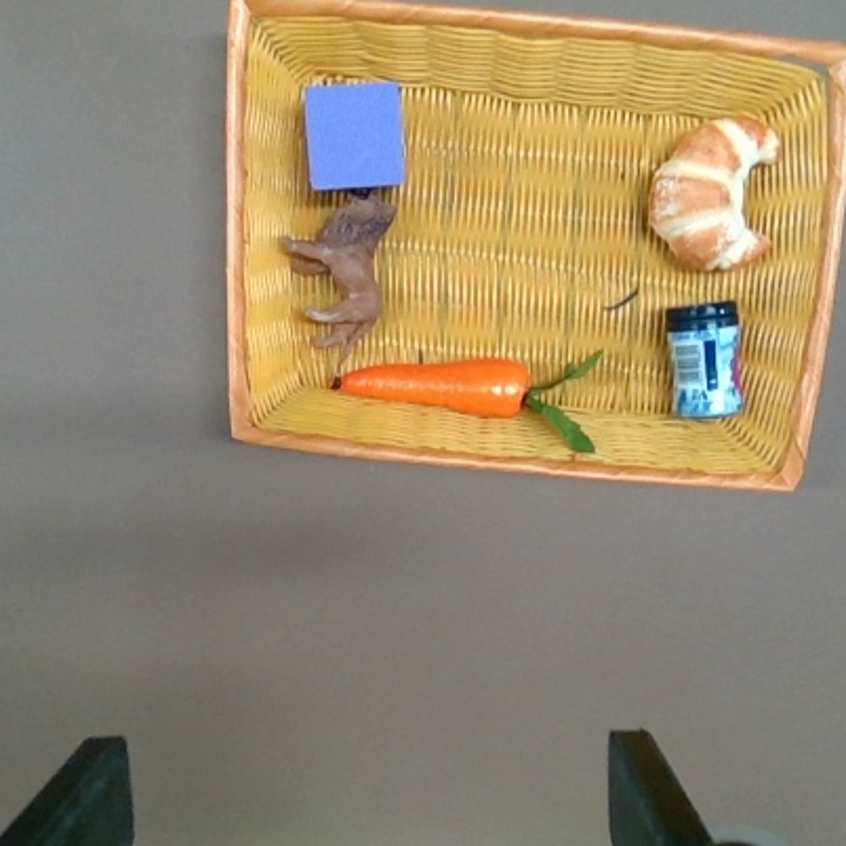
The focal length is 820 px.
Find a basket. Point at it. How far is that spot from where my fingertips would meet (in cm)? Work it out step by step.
Where the fingertips would meet: pixel (372, 745), depth ~ 16.4 cm
Basket: pixel (520, 255), depth ~ 58.4 cm
Forward = object depth - fingertip depth = 58.4 - 16.4 = 42.0 cm
Right of the fingertips ~ 7.9 cm
Down from the fingertips ~ -19.9 cm
Straight-line distance = sqrt(forward**2 + right**2 + down**2) = sqrt(42.0**2 + 7.9**2 + (-19.9)**2) = 47.1 cm
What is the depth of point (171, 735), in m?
0.657
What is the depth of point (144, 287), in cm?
59.1
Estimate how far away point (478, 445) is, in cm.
56.1
